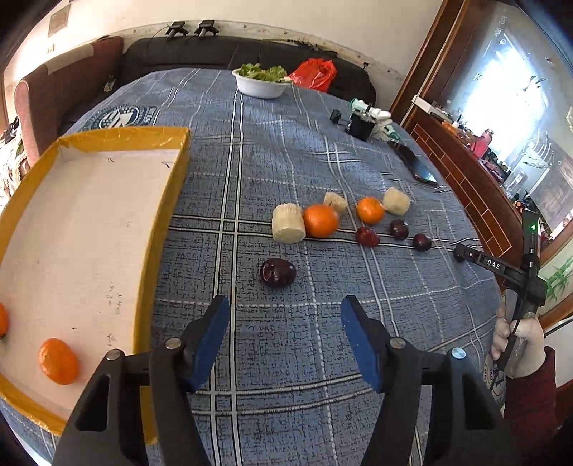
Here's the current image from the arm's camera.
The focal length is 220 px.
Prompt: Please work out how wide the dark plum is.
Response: Approx. 0.030 meters

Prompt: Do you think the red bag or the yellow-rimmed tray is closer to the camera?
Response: The yellow-rimmed tray

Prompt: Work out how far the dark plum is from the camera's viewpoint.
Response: Approx. 0.173 meters

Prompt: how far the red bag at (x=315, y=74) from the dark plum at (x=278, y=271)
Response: Approx. 1.087 meters

